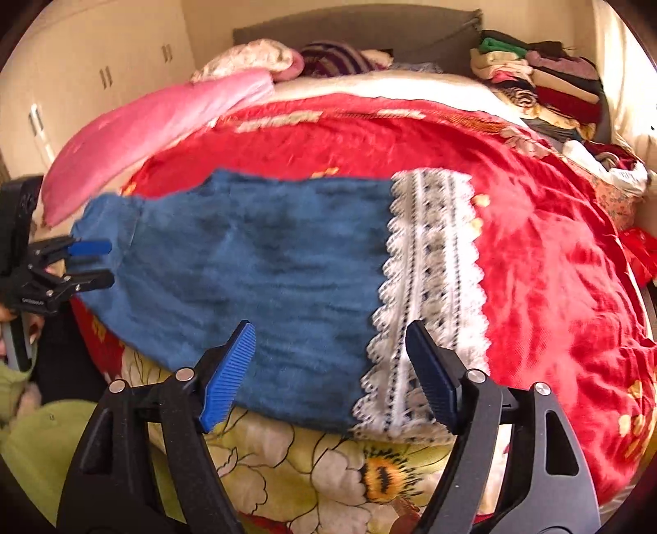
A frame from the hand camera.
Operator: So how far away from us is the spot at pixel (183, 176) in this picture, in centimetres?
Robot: about 35.9 centimetres
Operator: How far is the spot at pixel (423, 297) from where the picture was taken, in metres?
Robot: about 0.149 metres
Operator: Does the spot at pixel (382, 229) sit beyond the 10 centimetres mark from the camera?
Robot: yes
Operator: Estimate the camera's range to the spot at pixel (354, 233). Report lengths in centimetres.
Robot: about 19.6 centimetres
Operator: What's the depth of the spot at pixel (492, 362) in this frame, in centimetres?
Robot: about 12.4 centimetres
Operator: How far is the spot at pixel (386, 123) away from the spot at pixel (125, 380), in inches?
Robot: about 20.3 inches
